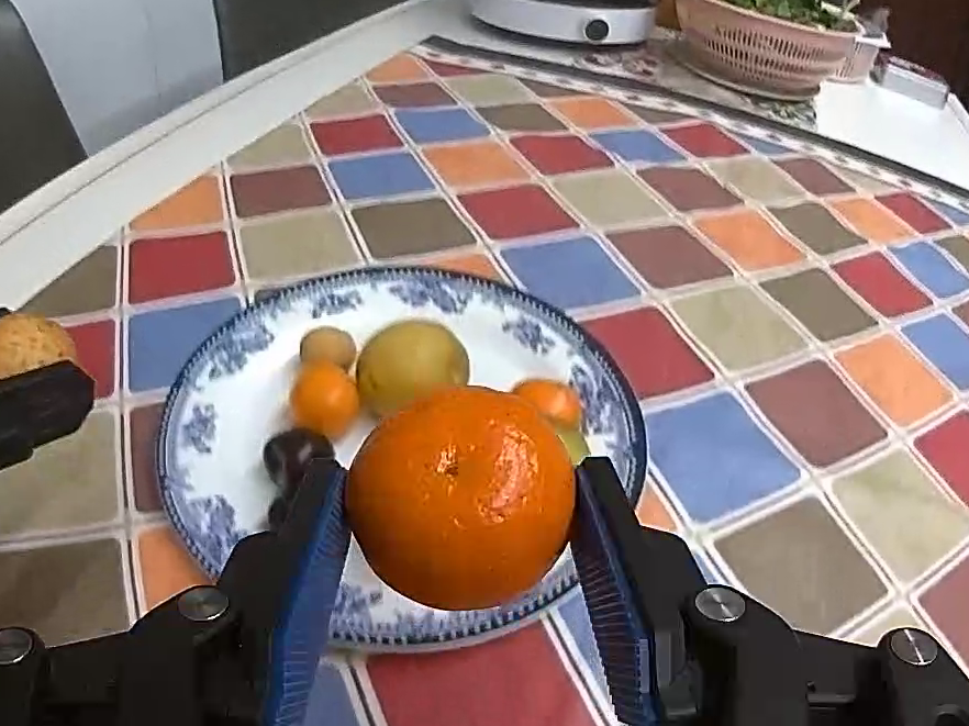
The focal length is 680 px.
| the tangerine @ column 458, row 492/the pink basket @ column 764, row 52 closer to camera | the tangerine |
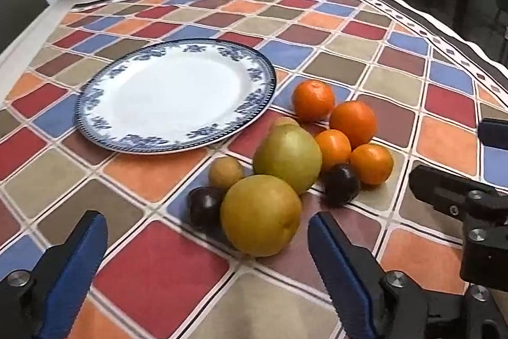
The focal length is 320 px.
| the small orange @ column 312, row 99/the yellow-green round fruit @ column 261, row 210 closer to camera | the yellow-green round fruit |
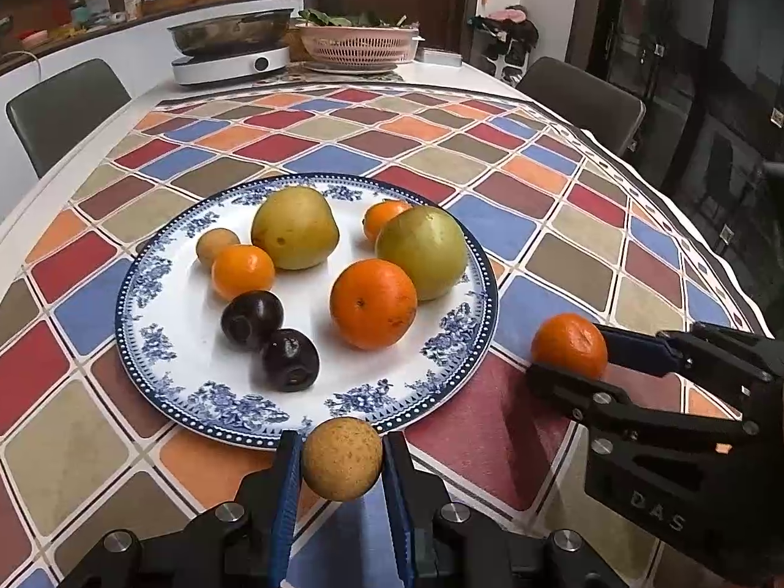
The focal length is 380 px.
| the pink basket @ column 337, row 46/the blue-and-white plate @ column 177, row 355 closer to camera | the blue-and-white plate |
